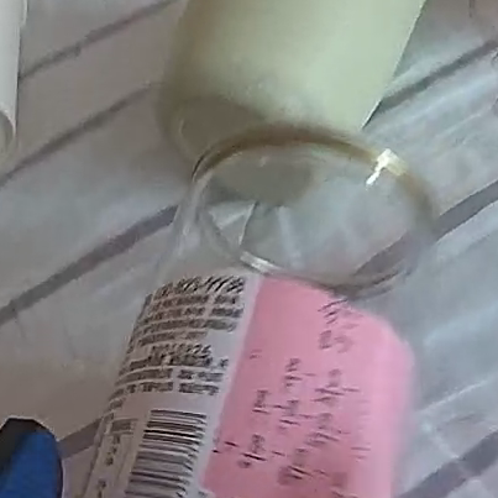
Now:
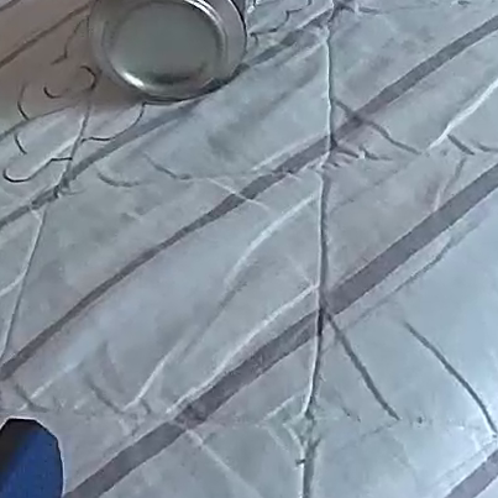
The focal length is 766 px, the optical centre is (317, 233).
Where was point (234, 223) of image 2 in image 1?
out of view
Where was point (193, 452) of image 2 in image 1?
out of view
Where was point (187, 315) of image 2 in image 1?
out of view
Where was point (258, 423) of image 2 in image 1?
out of view
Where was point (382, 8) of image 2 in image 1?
out of view
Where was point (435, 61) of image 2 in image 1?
out of view
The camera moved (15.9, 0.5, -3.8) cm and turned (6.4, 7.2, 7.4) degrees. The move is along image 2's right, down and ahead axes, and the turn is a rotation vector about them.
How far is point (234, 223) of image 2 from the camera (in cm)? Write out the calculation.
In image 1: out of view, so can't triangulate
Depth by eye ≈ 25.6 cm
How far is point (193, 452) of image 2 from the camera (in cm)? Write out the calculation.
In image 1: out of view, so can't triangulate
Depth by eye ≈ 20.0 cm
